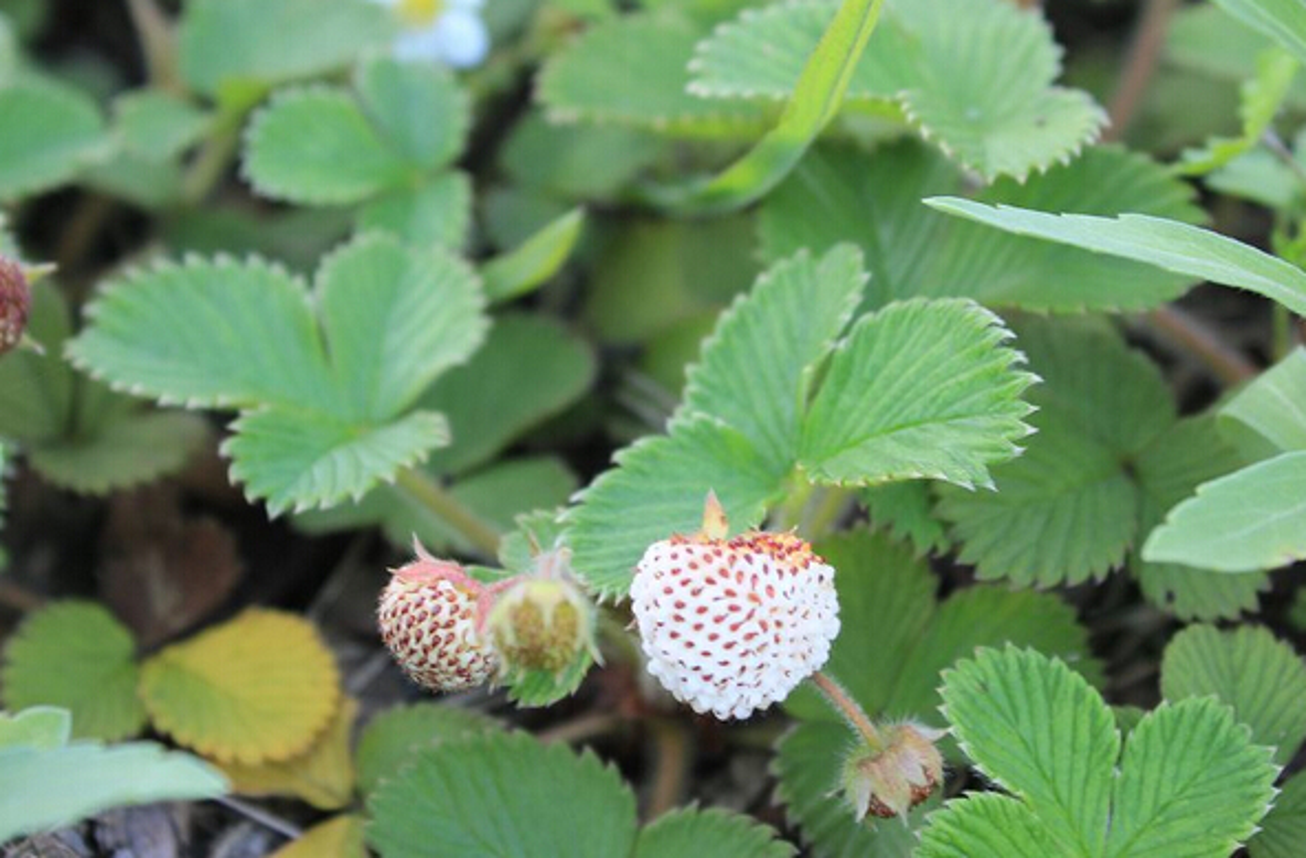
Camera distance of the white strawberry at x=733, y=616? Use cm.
16.5 cm
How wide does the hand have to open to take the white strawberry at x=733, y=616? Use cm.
1.5 cm
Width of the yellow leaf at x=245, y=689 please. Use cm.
1.8 cm
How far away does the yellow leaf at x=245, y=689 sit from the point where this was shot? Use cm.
20.8 cm
